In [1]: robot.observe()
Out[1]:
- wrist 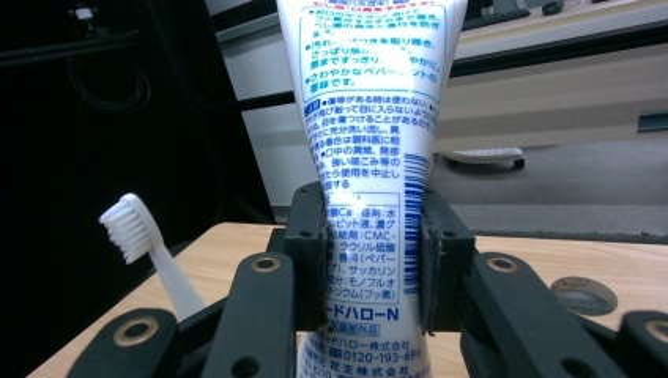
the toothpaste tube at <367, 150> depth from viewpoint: 8 centimetres
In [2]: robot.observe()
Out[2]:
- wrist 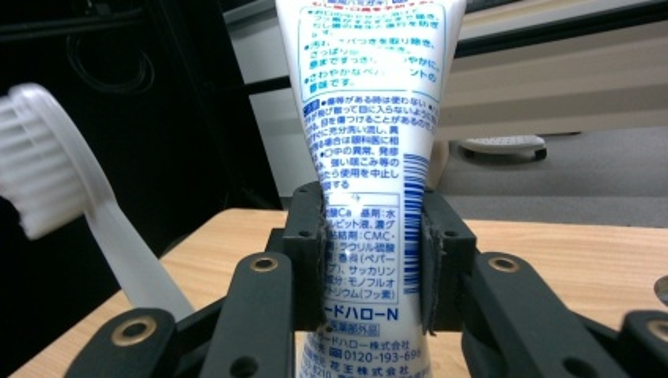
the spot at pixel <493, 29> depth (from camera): 101 centimetres
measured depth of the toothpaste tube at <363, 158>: 8 centimetres
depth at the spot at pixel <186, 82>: 122 centimetres
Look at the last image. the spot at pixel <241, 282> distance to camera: 6 centimetres
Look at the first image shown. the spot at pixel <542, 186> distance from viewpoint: 145 centimetres
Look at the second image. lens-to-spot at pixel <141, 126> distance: 117 centimetres
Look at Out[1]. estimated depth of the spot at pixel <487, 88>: 116 centimetres
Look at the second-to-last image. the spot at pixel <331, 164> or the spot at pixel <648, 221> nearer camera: The spot at pixel <331, 164>
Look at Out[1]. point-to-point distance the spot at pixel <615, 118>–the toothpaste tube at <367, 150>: 132 centimetres
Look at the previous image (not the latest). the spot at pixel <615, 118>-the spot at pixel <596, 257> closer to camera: The spot at pixel <596, 257>
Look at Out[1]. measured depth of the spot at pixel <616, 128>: 107 centimetres
